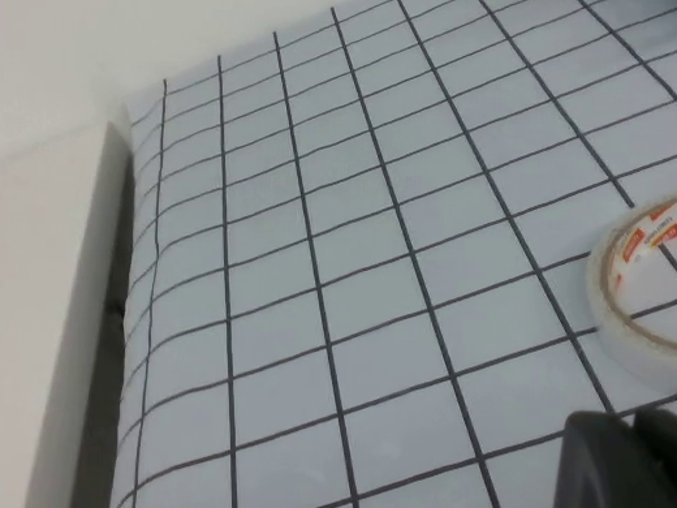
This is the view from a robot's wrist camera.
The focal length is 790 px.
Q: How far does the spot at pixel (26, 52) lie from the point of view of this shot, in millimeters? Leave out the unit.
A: 564
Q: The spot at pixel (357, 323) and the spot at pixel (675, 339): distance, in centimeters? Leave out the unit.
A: 12.3
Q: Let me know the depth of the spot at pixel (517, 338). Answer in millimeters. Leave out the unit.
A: 304
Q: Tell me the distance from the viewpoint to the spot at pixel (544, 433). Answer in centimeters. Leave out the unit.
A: 27.0
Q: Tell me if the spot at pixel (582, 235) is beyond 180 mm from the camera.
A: yes
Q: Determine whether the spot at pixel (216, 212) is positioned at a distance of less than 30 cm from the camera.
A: no
